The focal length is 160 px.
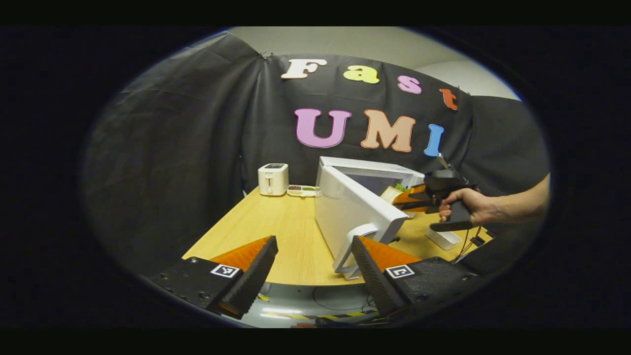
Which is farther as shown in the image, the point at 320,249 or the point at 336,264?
the point at 320,249

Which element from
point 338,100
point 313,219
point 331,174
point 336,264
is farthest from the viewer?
point 338,100

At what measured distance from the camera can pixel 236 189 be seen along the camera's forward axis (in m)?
0.875

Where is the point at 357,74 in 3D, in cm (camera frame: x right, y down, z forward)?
(24.8, -70.5, 70.1)

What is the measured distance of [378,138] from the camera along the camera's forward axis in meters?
0.834

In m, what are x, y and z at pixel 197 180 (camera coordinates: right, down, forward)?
(-0.514, -0.003, 0.551)

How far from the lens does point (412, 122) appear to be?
0.795 metres

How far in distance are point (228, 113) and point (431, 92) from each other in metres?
1.268

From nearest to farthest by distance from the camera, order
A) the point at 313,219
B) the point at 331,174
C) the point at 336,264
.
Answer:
the point at 336,264
the point at 331,174
the point at 313,219

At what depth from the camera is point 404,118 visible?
2.584 feet

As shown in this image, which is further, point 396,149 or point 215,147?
point 396,149

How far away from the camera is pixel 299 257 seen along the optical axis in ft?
1.137

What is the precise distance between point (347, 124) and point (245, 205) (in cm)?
69.8

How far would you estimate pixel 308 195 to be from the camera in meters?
0.779

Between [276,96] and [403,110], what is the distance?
763 millimetres

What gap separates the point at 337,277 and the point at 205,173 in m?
0.697

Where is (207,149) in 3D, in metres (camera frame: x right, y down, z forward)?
(-0.487, -0.159, 0.577)

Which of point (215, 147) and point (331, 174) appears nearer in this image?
point (331, 174)

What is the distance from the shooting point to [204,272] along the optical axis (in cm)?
5.8

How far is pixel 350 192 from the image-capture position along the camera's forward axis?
0.899 ft

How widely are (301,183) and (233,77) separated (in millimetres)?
795

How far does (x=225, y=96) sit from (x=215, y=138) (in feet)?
0.802

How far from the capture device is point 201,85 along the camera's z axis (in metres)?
0.405
